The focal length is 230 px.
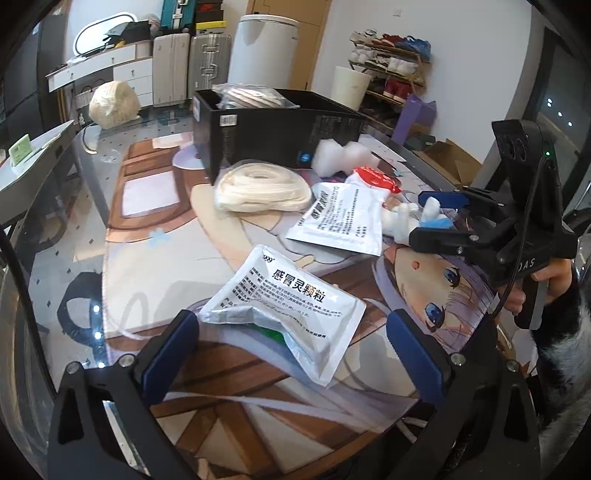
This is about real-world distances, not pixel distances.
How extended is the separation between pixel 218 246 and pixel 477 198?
0.840 ft

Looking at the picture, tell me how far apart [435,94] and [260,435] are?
194.2cm

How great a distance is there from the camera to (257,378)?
0.102m

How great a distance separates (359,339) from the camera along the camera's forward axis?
12.7 centimetres

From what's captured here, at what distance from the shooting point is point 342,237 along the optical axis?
6.23 inches

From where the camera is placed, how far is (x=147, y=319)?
0.355 feet

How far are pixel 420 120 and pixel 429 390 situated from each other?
1686mm

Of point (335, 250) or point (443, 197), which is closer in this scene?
point (335, 250)

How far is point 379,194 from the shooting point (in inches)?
7.79

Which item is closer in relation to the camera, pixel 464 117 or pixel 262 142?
pixel 262 142

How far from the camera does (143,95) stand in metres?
1.247

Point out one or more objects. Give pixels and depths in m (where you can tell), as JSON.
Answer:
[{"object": "open black box", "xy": [273, 129], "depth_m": 0.189}, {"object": "cream yarn ball", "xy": [115, 103]}, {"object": "plush toy", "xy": [403, 222], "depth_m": 0.175}, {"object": "silver foil pouch", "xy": [284, 310], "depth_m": 0.127}]

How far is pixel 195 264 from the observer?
14.2 centimetres

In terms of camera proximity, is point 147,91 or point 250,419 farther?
point 147,91

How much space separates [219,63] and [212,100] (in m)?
1.801

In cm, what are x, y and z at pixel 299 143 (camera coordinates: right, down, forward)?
(0.5, -10.4, 21.5)

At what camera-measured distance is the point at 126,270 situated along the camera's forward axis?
0.409 ft

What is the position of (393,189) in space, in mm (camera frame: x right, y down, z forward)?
(108, -61, 225)
